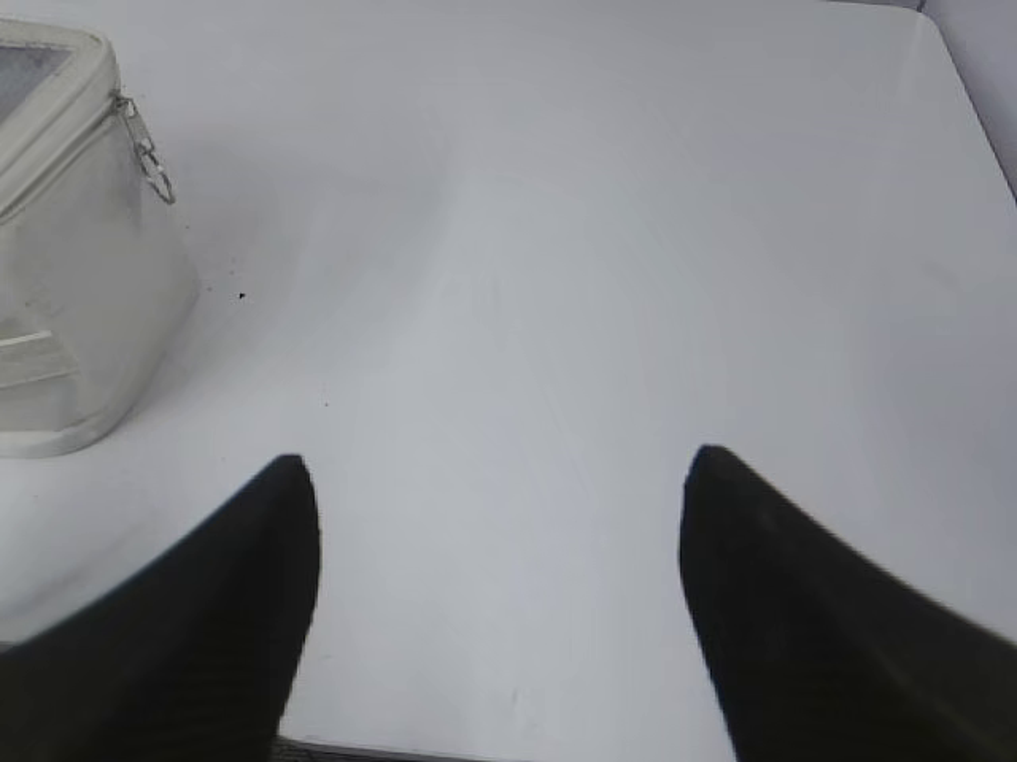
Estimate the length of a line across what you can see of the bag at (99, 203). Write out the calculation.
Actual size ≈ 19.0 cm
Edges: (99, 35), (99, 438)
Size in pixels = 438 - 35 = 403 px
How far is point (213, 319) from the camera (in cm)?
43.5
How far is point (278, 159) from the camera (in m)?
0.514
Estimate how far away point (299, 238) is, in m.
0.472
